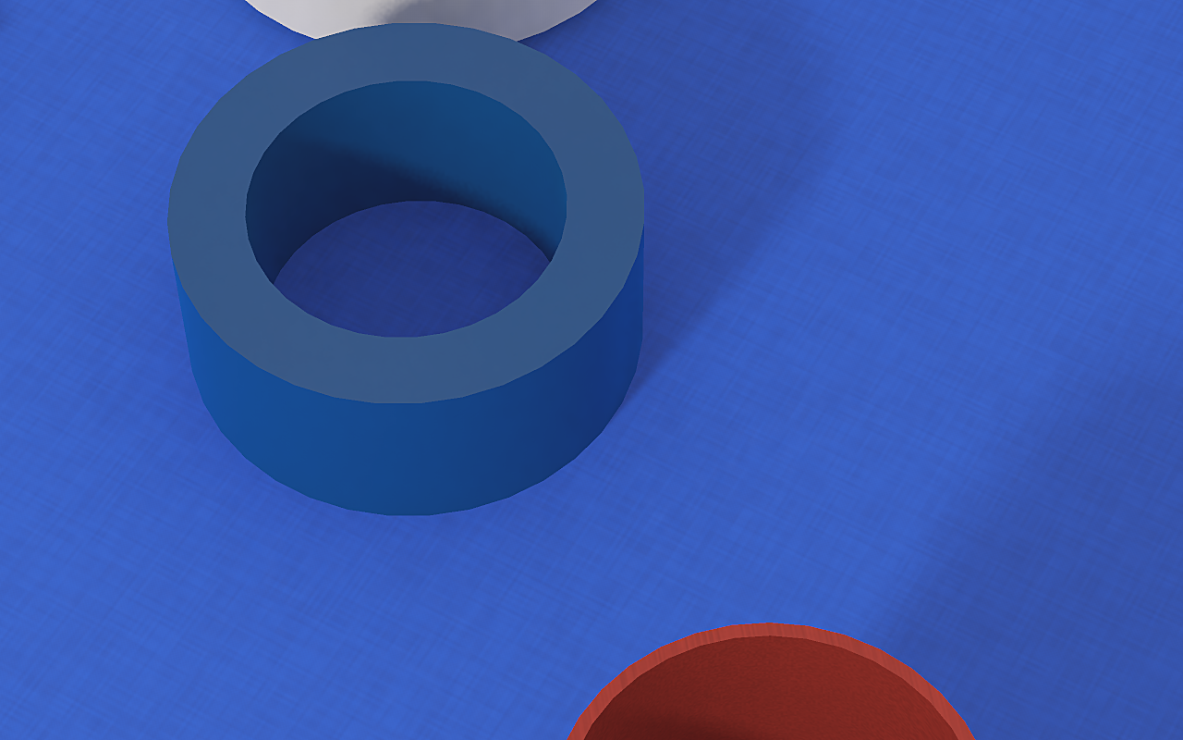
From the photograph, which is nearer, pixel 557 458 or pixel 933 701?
pixel 933 701

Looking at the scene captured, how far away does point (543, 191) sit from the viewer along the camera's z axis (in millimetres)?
825

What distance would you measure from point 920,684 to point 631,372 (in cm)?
18.0

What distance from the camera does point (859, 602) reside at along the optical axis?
790mm

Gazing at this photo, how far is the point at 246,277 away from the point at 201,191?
2.8 centimetres

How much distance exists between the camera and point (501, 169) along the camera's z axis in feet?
2.74

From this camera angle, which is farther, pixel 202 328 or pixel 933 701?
pixel 202 328

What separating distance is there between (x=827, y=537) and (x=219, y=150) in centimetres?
17.2

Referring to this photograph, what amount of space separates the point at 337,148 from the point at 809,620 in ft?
0.54

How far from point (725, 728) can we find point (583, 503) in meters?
0.13

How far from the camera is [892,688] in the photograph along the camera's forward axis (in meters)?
0.67

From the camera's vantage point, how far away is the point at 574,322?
2.550 feet

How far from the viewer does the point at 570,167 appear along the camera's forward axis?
802 millimetres

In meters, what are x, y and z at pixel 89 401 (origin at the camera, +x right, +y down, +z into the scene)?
(-0.123, 0.008, 0.823)

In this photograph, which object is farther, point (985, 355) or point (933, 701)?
point (985, 355)

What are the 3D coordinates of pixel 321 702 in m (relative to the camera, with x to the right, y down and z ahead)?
(-0.062, 0.076, 0.776)

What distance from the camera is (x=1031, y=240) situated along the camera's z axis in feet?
2.79

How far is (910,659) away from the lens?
2.564 ft

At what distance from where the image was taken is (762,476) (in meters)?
0.81

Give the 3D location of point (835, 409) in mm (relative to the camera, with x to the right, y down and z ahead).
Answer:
(59, 10, 821)

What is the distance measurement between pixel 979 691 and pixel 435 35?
8.15 inches
